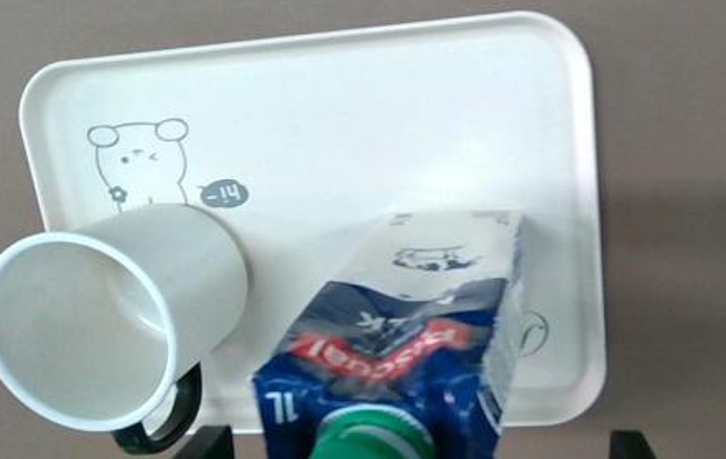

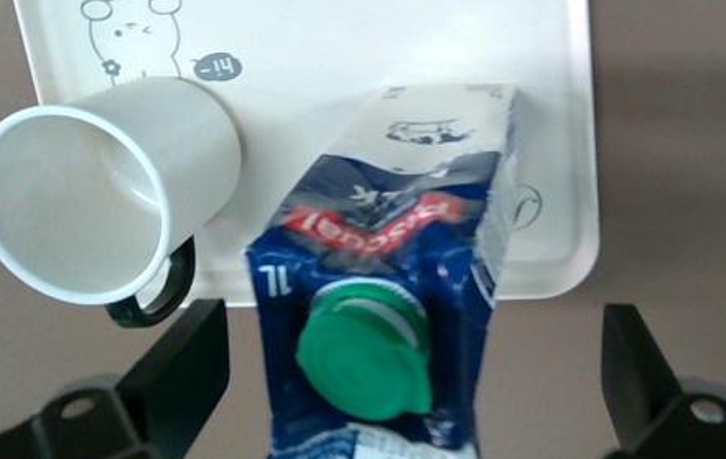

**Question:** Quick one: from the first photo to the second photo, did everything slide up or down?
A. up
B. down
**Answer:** A. up

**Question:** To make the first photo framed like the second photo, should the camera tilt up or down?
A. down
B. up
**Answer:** A. down

